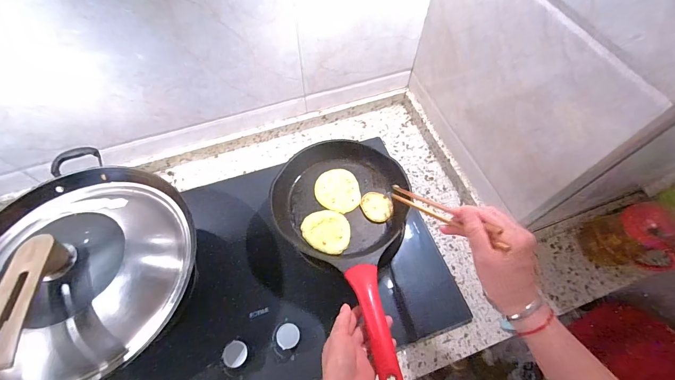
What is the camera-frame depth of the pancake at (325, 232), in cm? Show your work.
Edges: (300, 229), (350, 229)
Actual span across the line of sight: about 9.2 cm
Span in the image = 350 - 300 = 50 px
Focal length: about 310 px
Depth = focal length * actual span / span in the image = 310 * 9.2 / 50 = 57.0 cm
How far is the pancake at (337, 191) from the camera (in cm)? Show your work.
Edges: (314, 193), (360, 193)
Actual span across the line of sight: about 9.1 cm
Span in the image = 360 - 314 = 46 px
Depth = focal length * actual span / span in the image = 310 * 9.1 / 46 = 61.3 cm
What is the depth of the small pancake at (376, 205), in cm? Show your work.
Edges: (360, 207), (393, 207)
Actual span across the line of sight: about 6.3 cm
Span in the image = 393 - 360 = 33 px
Depth = focal length * actual span / span in the image = 310 * 6.3 / 33 = 59.2 cm
